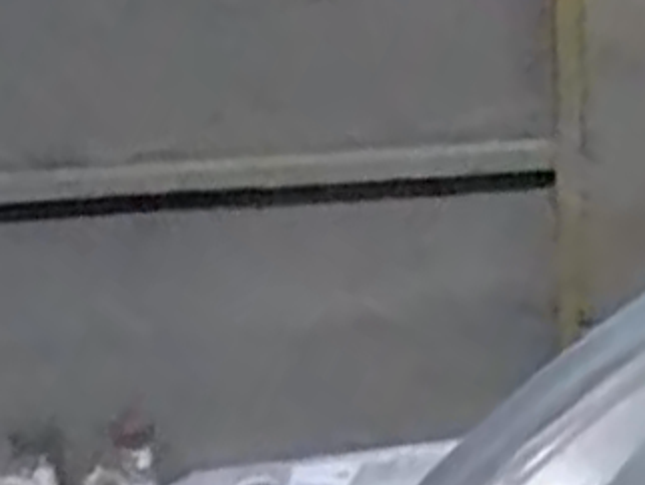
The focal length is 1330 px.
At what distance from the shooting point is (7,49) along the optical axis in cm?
128.7

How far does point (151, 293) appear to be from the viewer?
138.6 cm

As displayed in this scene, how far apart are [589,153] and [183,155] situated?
0.398 m

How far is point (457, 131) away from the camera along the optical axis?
1.323 meters

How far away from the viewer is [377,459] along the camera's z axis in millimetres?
564

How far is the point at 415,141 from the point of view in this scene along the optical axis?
133.1 cm

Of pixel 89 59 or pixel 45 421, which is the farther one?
pixel 45 421

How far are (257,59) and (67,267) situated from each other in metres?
0.302

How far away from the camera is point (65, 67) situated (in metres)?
1.289

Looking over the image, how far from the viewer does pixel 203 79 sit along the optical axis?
4.225ft

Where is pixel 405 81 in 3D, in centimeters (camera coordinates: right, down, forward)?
(8.2, -16.0, 131.5)

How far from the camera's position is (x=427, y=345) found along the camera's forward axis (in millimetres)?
1356

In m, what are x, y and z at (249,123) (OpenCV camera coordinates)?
(-0.072, -0.118, 1.307)

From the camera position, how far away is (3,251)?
1.377 metres

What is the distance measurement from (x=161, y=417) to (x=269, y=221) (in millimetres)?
252

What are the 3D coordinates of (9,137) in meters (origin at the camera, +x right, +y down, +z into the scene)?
(-0.316, -0.106, 1.323)

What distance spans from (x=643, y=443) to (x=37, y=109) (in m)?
1.034

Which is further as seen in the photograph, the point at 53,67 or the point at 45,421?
the point at 45,421

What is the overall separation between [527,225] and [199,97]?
0.351 metres
